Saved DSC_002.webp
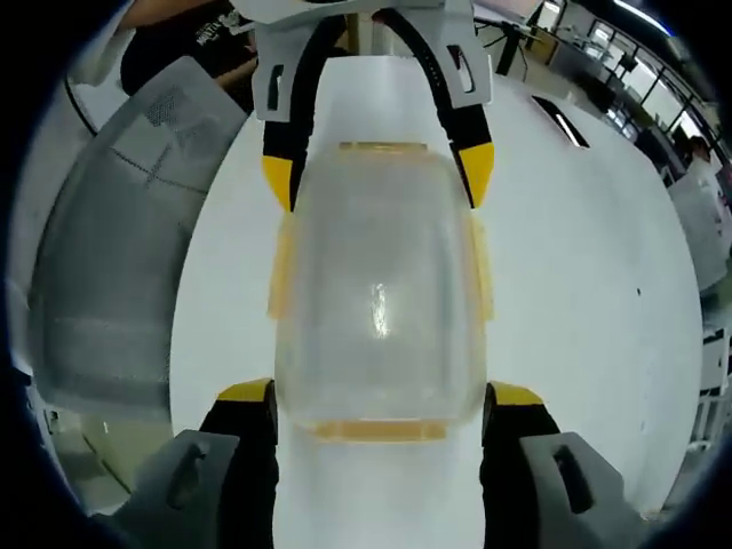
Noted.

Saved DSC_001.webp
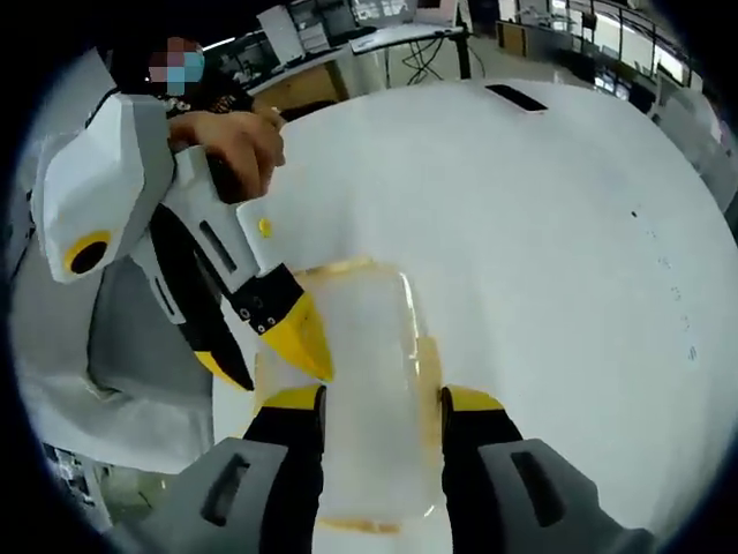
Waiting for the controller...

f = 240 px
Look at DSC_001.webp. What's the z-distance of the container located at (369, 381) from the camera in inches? 7.7 in or so.
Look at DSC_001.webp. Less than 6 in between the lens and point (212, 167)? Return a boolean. true
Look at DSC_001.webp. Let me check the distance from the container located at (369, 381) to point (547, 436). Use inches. The distance is about 6.5 in.
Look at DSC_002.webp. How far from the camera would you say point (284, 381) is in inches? It's roughly 5.7 in from the lens.
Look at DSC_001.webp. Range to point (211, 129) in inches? Somewhere near 2.9 in.
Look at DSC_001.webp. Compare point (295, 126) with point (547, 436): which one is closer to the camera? Point (547, 436), I think.
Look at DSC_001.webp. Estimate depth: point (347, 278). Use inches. The depth is 9.7 in.
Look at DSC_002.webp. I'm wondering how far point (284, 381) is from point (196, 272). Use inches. Somewhere around 6.0 in.
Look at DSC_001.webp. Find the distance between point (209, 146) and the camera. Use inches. About 3.0 in from the camera.
